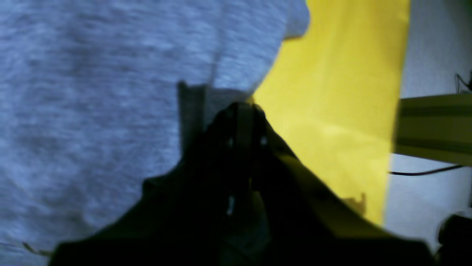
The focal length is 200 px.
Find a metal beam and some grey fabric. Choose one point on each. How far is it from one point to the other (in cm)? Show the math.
Metal beam: pixel (434, 125), depth ~ 18.7 cm
Grey fabric: pixel (111, 73), depth ~ 8.2 cm
Offset across the image ~ 23.8 cm
Depth offset = 18.7 - 8.2 = 10.5 cm
Total distance = sqrt(offset across the image**2 + depth offset**2) = sqrt(23.8**2 + 10.5**2) = 26.0 cm
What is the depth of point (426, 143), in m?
0.193
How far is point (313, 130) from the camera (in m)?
0.119
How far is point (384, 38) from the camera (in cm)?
12.7
